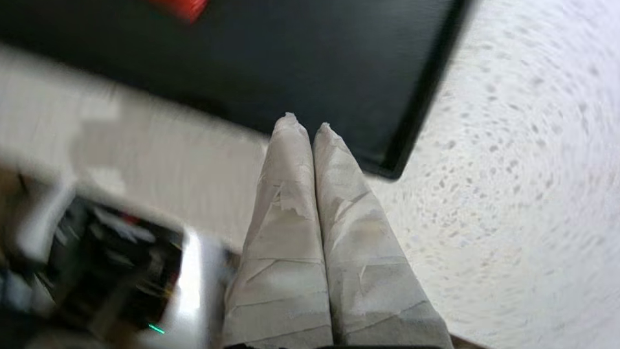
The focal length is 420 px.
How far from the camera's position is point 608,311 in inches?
9.25

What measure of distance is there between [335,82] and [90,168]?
5.40 inches

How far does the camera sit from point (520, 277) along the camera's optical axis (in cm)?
23.0

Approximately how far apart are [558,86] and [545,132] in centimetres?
2.2

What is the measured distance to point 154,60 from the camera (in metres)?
0.196

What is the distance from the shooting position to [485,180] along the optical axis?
0.710 feet

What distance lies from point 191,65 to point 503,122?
15.2cm

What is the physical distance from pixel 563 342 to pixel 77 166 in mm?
284

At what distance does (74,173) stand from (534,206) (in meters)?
0.241

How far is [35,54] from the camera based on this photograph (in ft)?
0.639

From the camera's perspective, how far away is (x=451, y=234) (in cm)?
22.6

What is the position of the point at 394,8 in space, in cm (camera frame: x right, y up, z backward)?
(3.7, 7.4, -18.9)

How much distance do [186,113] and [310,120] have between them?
2.45 inches

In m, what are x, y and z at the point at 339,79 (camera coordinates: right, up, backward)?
(0.013, 0.045, -0.199)

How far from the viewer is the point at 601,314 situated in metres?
0.236

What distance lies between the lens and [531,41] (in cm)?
19.6

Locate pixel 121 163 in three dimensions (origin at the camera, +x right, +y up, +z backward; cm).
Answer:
(-10.1, 0.6, -21.5)

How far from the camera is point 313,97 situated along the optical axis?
0.661 ft
